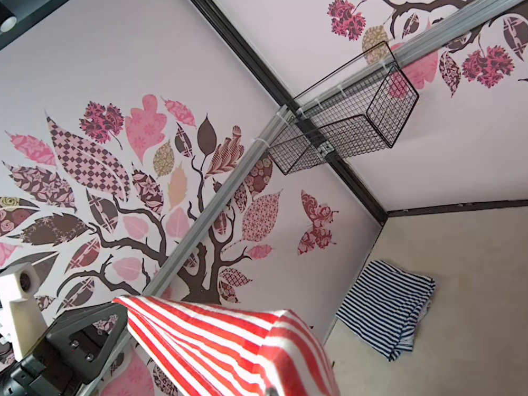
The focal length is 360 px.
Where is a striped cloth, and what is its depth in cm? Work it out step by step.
Position in the image: (382, 310)
Opposite edges: (369, 344), (398, 268)
Size in pixels = √((398 − 369)² + (344 − 268)²) = 81 px
Physical size ≈ 18.6 cm
Depth = focal length × physical size / size in pixels = 360 × 18.6 / 81 = 82.7 cm
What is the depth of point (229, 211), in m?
0.89
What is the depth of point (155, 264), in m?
0.79
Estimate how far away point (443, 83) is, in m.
0.73
